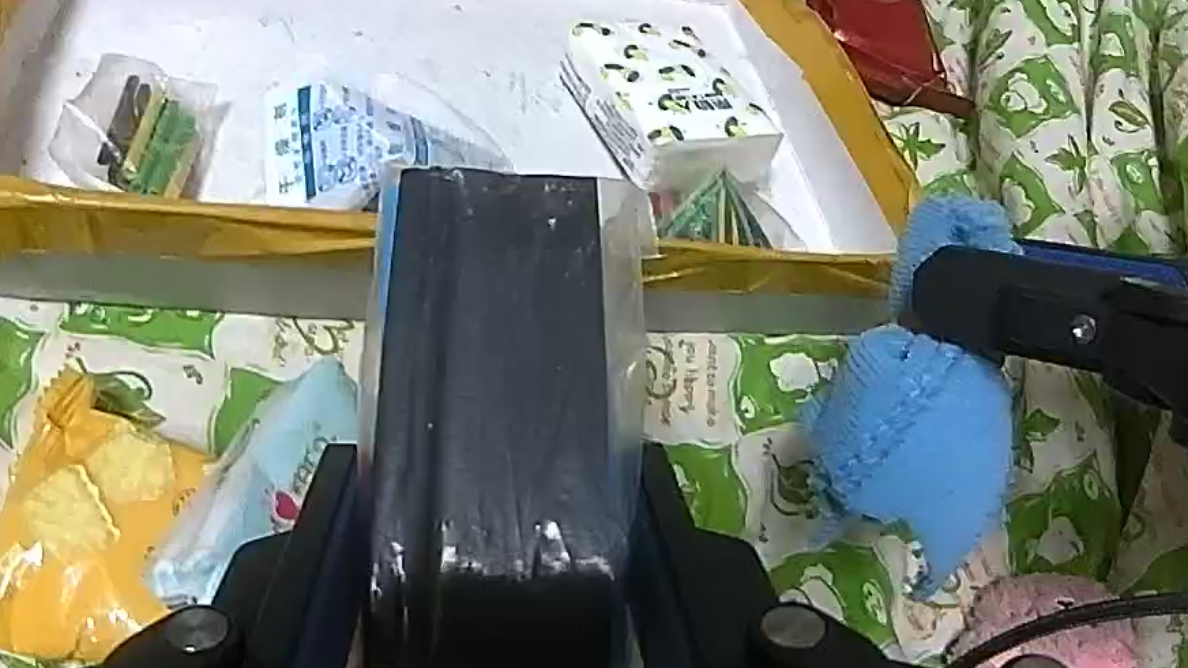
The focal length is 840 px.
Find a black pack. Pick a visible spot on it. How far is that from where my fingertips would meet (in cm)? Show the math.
Where the fingertips would meet: pixel (492, 466), depth ≈ 13.1 cm
Black pack: pixel (500, 396), depth ≈ 11.4 cm
Forward = object depth - fingertip depth = 11.4 - 13.1 = -1.7 cm
Right of the fingertips ≈ 0.1 cm
Down from the fingertips ≈ -1.4 cm
Total distance = √(forward² + right² + down²) = √((-1.7)² + 0.1² + (-1.4)²) = 2.2 cm
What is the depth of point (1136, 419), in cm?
21.9
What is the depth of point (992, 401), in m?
0.14
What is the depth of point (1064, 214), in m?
0.26
